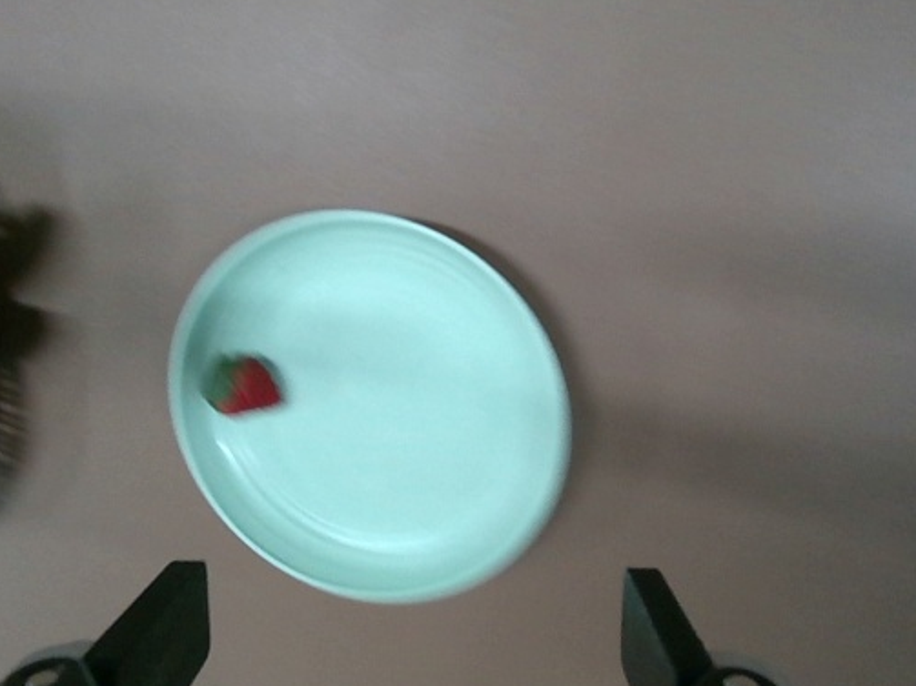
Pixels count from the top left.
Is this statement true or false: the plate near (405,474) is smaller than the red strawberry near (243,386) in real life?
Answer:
false
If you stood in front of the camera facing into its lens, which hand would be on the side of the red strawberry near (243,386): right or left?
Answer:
right
